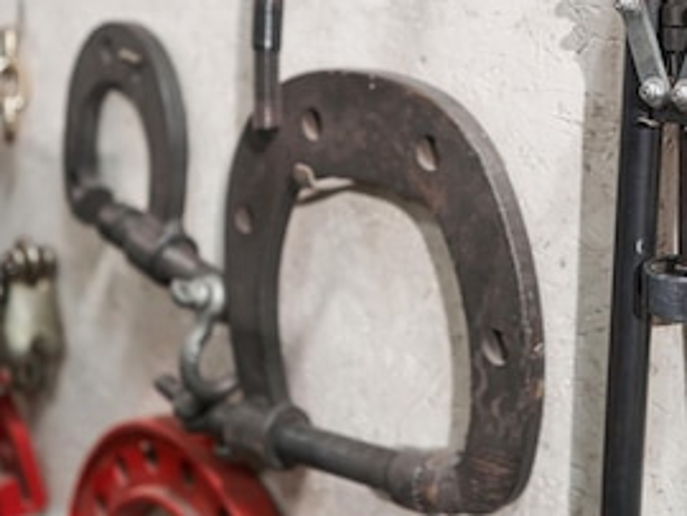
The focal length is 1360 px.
Input: teleop here, will the metal plate with holes @ <479, 255> fit between the pads at 8.7 inches open? (yes/no)
Output: yes
Input: Compute the real length of the metal plate with holes @ <479, 255>. Measure in inches. Tell me briefly.
Output: Somewhere around 8.7 inches.
Input: Need depth of the metal plate with holes @ <479, 255> from the camera. Measure in inches. Tell me briefly.
Output: The depth is 25.2 inches.
